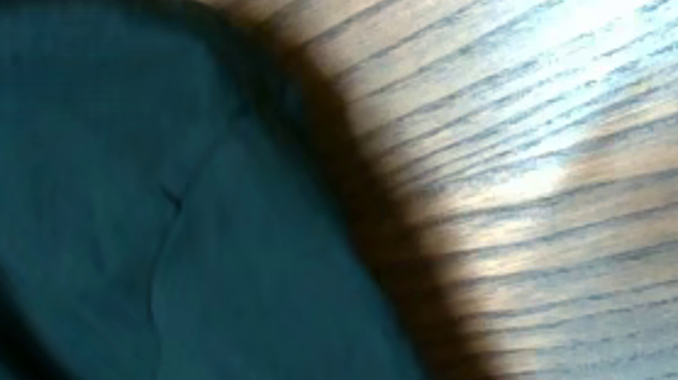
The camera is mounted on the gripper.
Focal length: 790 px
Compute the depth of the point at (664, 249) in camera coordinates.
The camera is 0.178 metres from the point at (664, 249).
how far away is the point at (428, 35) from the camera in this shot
Estimated at 0.194 metres.
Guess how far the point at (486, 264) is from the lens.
About 0.201 metres.
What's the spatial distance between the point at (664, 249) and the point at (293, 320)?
0.095 metres or so.
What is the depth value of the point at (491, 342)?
Around 0.205 metres.
